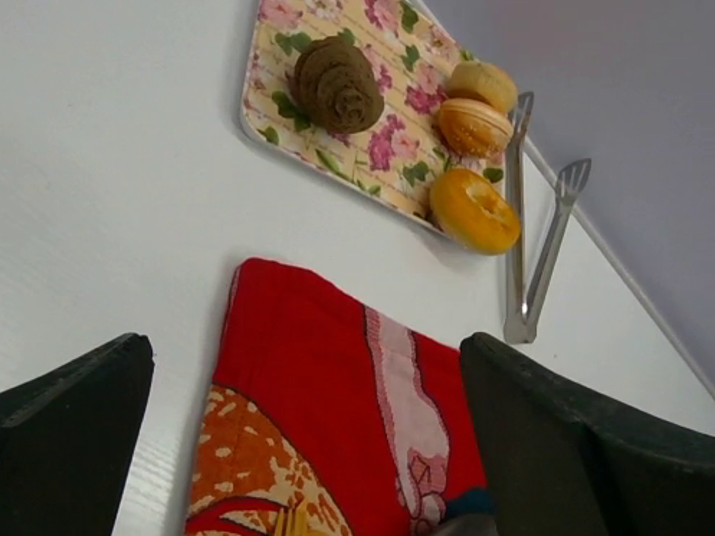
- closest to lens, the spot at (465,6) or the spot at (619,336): the spot at (465,6)
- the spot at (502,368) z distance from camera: 120 millimeters
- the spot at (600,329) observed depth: 686 millimeters
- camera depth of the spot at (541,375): 110 millimeters
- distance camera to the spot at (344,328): 393 millimeters
